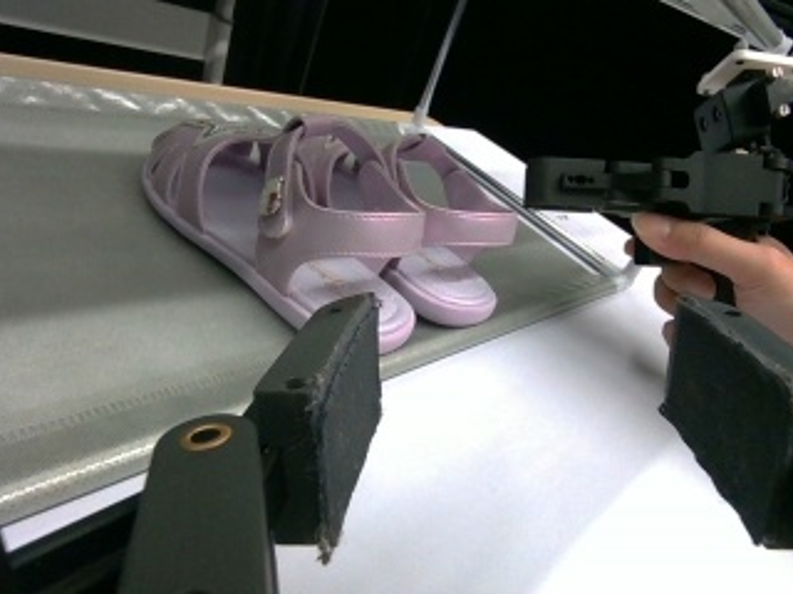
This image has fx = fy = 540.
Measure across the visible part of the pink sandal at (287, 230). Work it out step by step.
Actual size ≈ 8.3 cm
Opposite edges: (246, 280), (363, 139)
Apparent size = √((363 − 246)² + (280 − 139)²) = 183 px
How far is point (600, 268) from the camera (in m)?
0.432
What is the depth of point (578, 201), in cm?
27.6
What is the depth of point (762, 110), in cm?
27.8
